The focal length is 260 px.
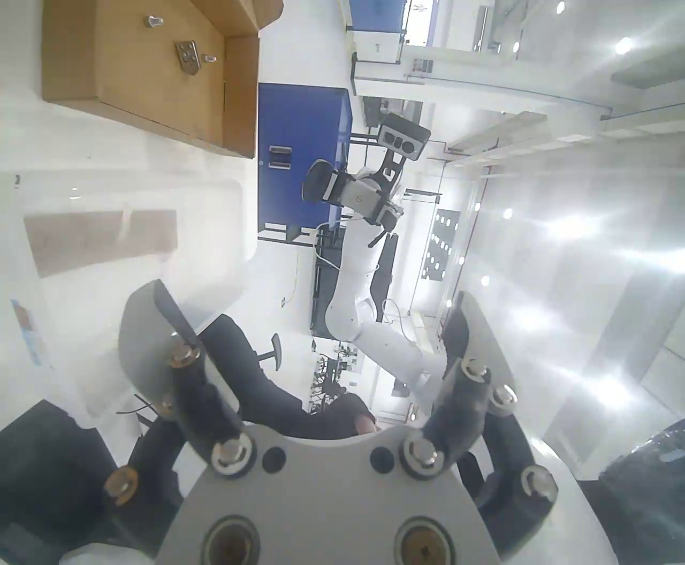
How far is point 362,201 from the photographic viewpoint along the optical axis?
0.380 m

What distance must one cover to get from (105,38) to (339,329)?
1.967 feet

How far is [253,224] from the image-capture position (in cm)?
69.1

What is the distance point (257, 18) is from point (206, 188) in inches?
12.21

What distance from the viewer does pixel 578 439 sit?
13.565ft

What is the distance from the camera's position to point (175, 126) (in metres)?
0.360

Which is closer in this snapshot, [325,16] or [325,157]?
[325,157]

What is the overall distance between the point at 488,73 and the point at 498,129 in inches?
68.79

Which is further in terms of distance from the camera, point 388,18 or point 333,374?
point 333,374

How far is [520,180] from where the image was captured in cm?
606.9

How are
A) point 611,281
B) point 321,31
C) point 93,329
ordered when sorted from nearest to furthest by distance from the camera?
point 93,329 → point 321,31 → point 611,281

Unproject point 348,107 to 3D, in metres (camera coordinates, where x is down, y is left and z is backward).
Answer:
(-0.869, -0.081, -1.244)

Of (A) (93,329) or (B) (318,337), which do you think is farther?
(B) (318,337)

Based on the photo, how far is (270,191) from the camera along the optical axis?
127.0cm

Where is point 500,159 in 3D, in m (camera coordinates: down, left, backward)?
(-3.221, -4.421, -6.502)

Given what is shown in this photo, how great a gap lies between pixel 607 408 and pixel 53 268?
631.6 centimetres

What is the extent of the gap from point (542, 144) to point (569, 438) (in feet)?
19.156

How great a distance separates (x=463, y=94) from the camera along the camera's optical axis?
5024mm

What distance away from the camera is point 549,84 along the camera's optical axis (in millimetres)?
4480

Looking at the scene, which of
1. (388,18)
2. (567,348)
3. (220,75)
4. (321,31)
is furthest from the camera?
(567,348)

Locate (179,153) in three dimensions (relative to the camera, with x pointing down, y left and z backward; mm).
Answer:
(-200, 238, -385)

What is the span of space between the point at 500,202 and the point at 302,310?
19.653 feet

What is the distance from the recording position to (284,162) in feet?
3.962
